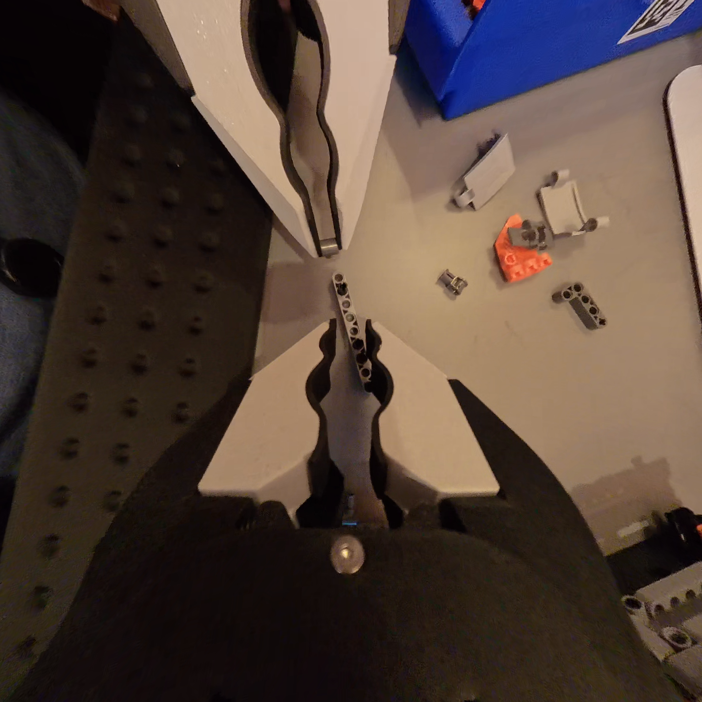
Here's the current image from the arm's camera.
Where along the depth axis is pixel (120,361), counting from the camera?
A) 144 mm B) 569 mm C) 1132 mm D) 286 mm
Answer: A
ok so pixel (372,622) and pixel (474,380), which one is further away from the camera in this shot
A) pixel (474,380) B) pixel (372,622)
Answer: A
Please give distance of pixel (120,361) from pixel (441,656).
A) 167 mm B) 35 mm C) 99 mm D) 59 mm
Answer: A
